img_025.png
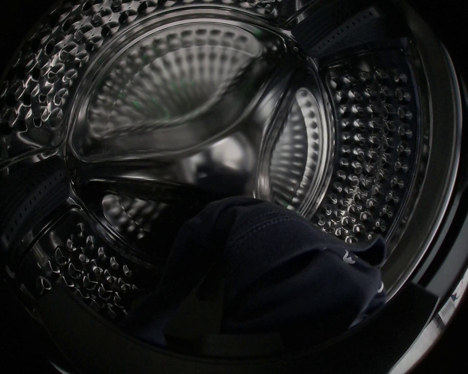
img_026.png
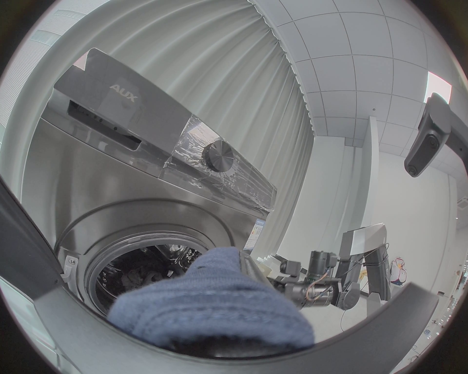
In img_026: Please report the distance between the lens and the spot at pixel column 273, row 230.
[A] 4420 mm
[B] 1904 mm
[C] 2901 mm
B
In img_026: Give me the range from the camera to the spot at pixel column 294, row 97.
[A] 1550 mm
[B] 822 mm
A
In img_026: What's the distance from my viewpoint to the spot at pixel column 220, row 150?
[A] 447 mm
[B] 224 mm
B
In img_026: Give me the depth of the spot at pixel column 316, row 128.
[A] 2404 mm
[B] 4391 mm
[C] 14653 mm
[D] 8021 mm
A
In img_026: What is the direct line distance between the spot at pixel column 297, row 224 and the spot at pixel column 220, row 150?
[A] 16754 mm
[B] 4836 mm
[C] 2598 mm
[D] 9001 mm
C
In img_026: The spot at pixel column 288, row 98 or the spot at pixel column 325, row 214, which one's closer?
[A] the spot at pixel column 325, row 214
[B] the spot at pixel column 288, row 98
B
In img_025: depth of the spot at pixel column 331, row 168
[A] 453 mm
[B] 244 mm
B
